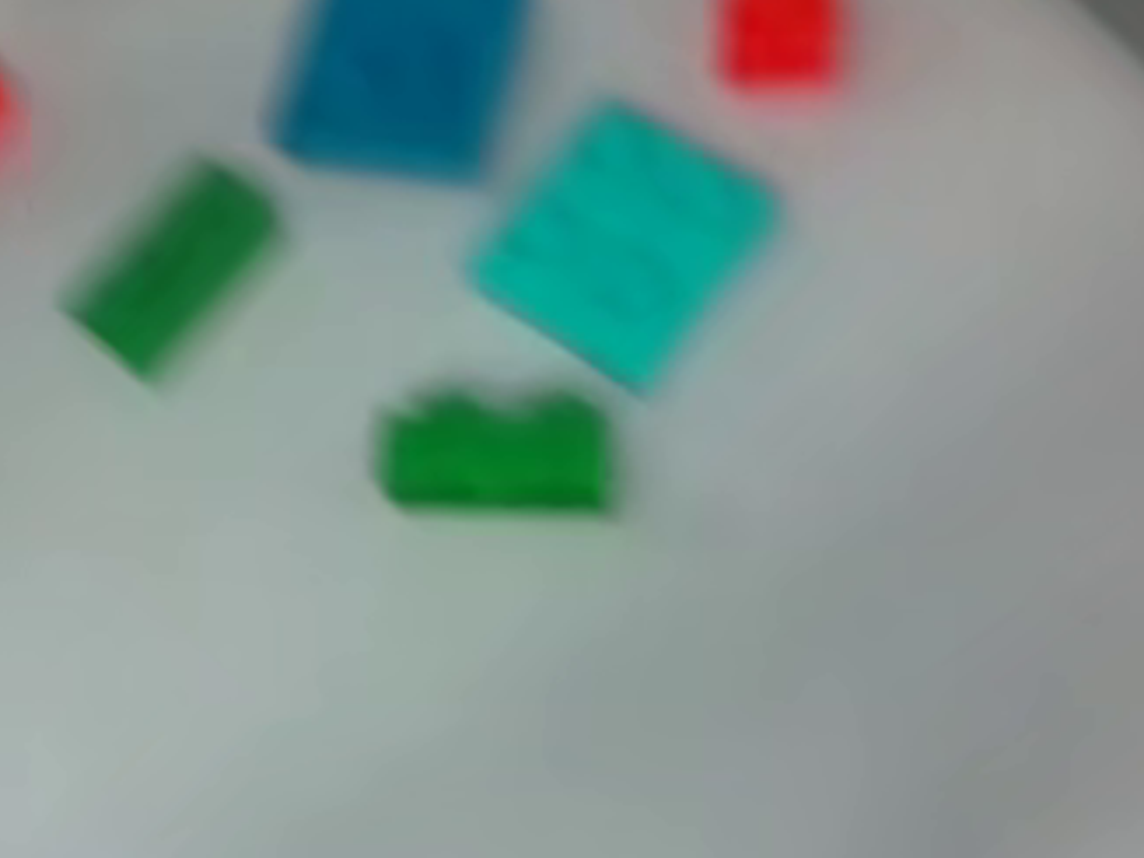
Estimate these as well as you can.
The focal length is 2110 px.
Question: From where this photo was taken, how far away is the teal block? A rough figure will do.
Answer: 29cm

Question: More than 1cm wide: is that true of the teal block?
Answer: yes

